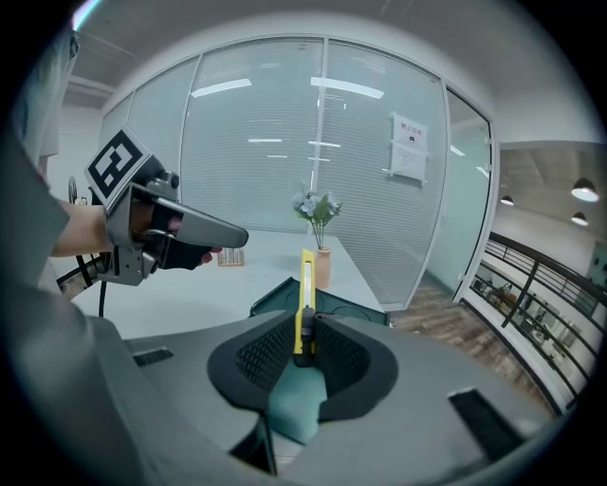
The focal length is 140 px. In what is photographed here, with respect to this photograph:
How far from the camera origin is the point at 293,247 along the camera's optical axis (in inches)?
31.43

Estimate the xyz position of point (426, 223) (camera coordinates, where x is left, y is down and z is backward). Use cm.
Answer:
(-106.3, -14.4, -102.5)

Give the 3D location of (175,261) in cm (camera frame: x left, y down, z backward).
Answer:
(16.4, 2.7, -14.5)

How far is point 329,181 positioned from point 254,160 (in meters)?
0.54

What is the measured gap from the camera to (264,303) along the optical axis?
274 millimetres

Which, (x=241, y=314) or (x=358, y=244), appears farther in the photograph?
(x=358, y=244)

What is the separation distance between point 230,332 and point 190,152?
4.610ft

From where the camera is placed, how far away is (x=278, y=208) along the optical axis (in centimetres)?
100.6

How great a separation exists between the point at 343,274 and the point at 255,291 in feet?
1.09

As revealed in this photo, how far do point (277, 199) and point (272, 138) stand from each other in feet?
1.43

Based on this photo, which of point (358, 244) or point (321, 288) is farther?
point (358, 244)

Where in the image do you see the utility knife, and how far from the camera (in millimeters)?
(305, 285), 130 millimeters

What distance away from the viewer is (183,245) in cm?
14.3

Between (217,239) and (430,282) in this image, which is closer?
(217,239)

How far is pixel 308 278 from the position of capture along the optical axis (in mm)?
133

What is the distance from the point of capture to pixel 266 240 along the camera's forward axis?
869mm

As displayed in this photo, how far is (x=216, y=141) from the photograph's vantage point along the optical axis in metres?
0.84

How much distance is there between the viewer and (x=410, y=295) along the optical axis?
1277 millimetres
